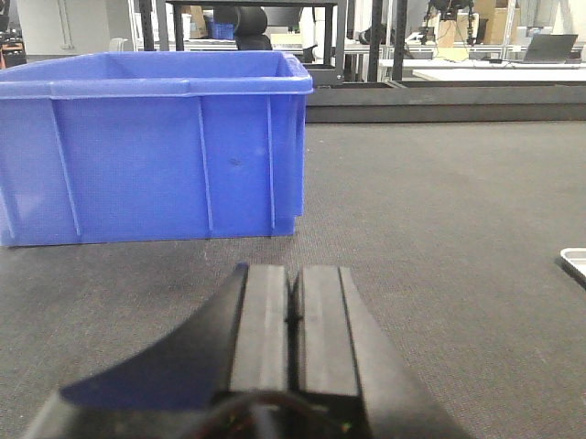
A straight line from the point at (546,198) to the blue bin seen at (157,155) would be 51 cm long.
The real-world distance between the point at (436,92) and the point at (189,57) is approximately 62 cm.
Between the blue bin seen at (157,155) and the point at (211,67), the one that comes first in depth is the blue bin seen at (157,155).
Straight-line distance, the point at (211,67) to the point at (582,194): 63 cm.
Between the point at (546,198) and the point at (436,92), the more distant from the lens is the point at (436,92).
